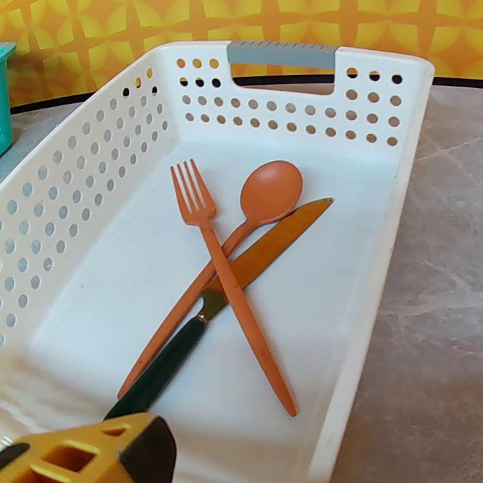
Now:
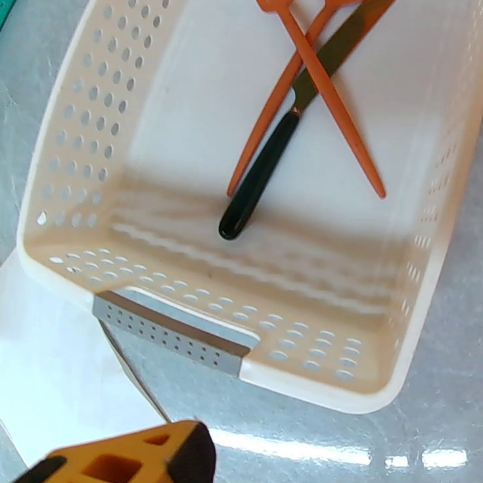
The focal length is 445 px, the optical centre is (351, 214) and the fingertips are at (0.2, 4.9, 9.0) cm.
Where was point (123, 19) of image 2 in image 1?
[43, 202]
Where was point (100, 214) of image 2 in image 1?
out of view
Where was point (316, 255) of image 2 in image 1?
[210, 477]
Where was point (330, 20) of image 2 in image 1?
[248, 234]
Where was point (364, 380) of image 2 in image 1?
out of view
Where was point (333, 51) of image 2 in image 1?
[248, 264]
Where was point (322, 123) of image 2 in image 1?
[230, 333]
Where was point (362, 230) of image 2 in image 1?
[268, 449]
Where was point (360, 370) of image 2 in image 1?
out of view
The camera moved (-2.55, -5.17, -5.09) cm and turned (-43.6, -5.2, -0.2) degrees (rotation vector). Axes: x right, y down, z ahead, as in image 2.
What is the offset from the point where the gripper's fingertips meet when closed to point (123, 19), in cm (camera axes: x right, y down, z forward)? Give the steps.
In image 1: (43, 202)
Lens distortion: too large to triangulate
Depth by eye ≈ 21.1 cm
Right of the camera ≈ -13.4 cm
Down from the camera ≈ -11.4 cm
From the fingertips = (right, down, depth) - fingertips = (-13.4, -11.4, 21.1) - (0.2, 4.9, 9.0) = (-13.6, -16.3, 12.1) cm
Between the fingers? no
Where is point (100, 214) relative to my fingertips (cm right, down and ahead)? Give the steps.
In image 1: out of view, so can't triangulate
Depth by eye ≈ 24.9 cm
Right of the camera ≈ -16.2 cm
Down from the camera ≈ 0.0 cm
From the fingertips = (right, down, depth) - fingertips = (-16.2, 0.0, 24.9) - (0.2, 4.9, 9.0) = (-16.4, -4.9, 15.9) cm
Between the fingers? no
